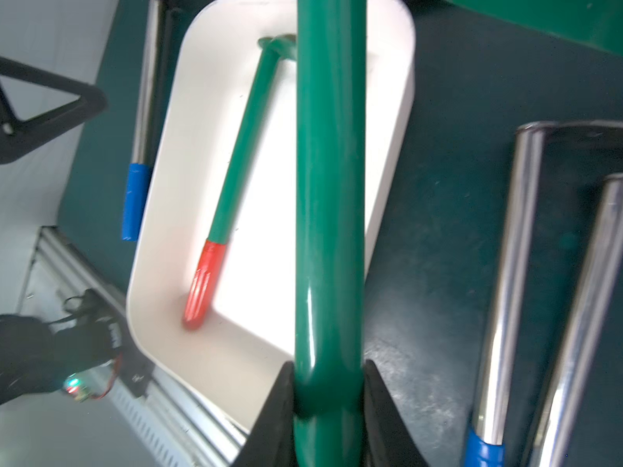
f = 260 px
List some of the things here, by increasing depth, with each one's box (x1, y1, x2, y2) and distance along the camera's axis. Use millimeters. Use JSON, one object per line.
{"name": "white plastic tray", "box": [127, 0, 415, 429], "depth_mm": 303}
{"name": "green red-handled tool", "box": [183, 34, 296, 330], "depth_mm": 326}
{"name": "metal rod blue handle", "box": [121, 163, 151, 241], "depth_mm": 391}

